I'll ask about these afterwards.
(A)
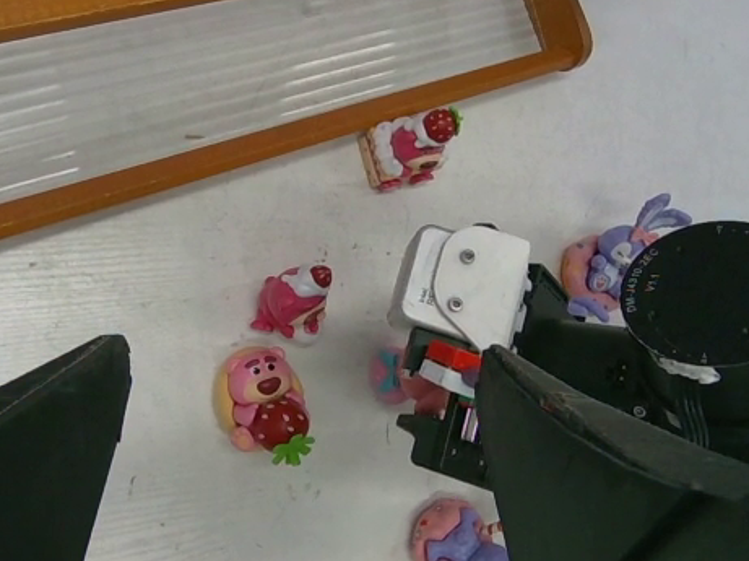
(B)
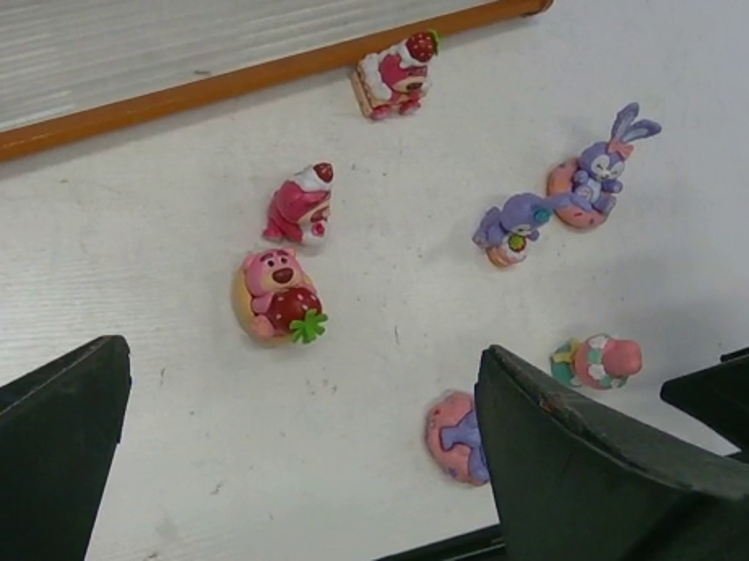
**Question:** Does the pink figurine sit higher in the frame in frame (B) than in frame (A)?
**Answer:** yes

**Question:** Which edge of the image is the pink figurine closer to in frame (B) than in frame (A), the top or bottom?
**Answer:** top

